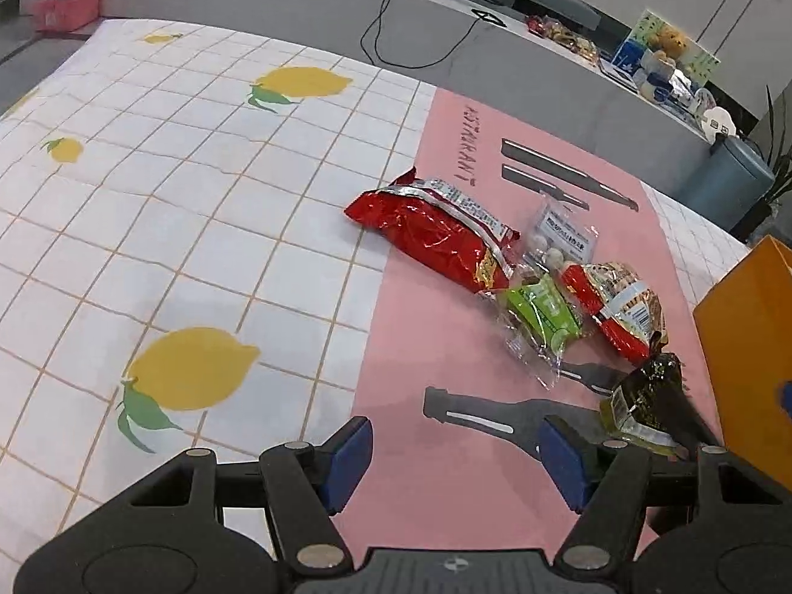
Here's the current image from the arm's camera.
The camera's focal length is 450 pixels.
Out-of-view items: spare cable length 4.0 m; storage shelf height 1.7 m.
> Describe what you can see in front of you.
Several small wrapped packets, including red, green and dark ones, lie on a pink area of a cloth printed with bottle shapes. The rest of the cloth is white with a grid and yellow lemons. Your black gripper is at the bottom, and a cluttered counter is in the background.
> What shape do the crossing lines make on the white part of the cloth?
The crossing lines make a grid of four-sided, roughly square cells.
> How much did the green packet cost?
I can't tell from the photo.
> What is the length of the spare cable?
The spare cable is 4.0 m long.
